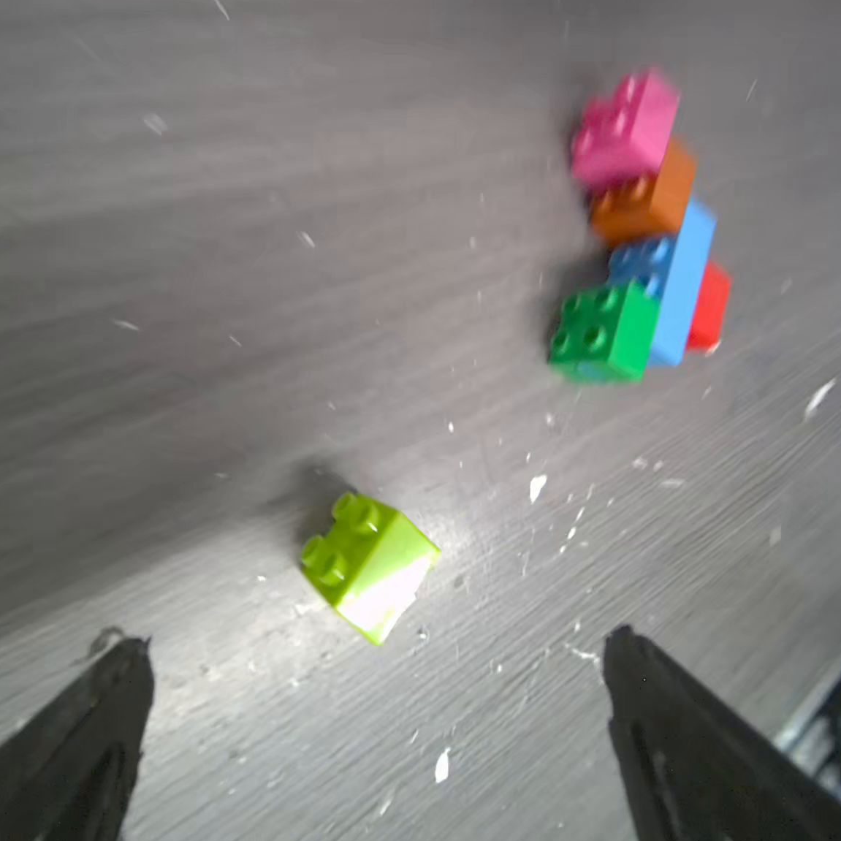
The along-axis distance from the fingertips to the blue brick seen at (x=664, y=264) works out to 0.139 m.
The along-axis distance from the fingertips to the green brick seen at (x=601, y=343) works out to 0.111 m.
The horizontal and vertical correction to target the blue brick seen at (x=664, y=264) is 0.119 m right and 0.040 m up.
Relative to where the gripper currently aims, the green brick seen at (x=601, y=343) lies 0.087 m right and 0.018 m up.
